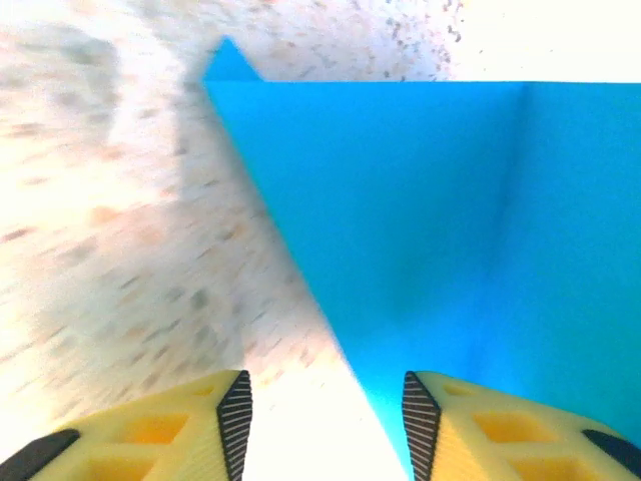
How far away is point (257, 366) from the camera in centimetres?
10.7

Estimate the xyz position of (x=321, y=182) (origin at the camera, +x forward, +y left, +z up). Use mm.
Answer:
(91, 0, 14)

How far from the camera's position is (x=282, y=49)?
3.38 inches

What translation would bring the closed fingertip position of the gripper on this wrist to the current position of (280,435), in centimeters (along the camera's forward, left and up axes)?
(2.7, 1.4, -2.4)

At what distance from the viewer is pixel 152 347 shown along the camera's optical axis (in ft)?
0.288

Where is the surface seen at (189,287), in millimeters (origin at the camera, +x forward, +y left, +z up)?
(89, 30, -10)

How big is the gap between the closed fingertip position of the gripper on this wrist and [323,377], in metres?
0.031

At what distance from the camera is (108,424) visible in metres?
0.065

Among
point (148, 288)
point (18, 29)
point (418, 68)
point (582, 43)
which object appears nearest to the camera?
point (18, 29)

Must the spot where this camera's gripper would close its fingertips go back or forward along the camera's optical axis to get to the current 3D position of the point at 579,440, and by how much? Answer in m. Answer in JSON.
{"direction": "back", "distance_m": 0.034}

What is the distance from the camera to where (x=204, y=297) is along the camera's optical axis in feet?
0.301

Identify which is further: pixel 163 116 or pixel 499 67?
pixel 499 67

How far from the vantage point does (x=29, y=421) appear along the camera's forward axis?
0.253ft

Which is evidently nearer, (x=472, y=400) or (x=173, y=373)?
(x=472, y=400)

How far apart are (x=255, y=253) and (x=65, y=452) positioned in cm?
5.3

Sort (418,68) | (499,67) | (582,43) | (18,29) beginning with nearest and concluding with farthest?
(18,29) → (418,68) → (499,67) → (582,43)

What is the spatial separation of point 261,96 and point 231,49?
0.036ft

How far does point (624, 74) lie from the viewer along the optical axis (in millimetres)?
184

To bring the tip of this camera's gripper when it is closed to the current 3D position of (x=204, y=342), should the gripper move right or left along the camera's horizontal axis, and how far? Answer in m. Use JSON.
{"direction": "left", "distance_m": 0.030}

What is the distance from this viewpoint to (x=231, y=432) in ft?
0.267

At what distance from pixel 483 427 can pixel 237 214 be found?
2.58 inches

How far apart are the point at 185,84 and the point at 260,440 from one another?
98mm

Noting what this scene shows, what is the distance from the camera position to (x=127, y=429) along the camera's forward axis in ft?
0.222

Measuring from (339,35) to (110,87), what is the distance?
0.172 feet

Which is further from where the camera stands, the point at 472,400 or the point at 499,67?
the point at 499,67

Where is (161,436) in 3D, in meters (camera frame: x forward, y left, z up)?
(0.070, 0.029, -0.035)

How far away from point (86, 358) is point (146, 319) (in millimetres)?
14
